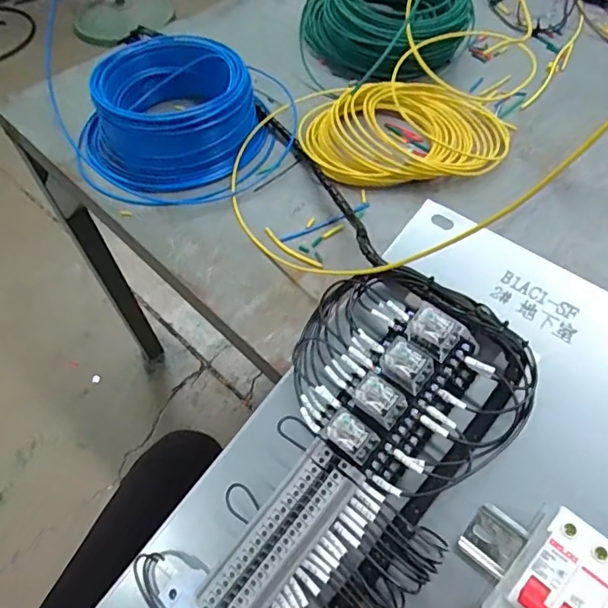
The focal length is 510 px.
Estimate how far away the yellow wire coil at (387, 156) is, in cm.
58.4
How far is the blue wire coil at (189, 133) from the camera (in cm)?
58.0
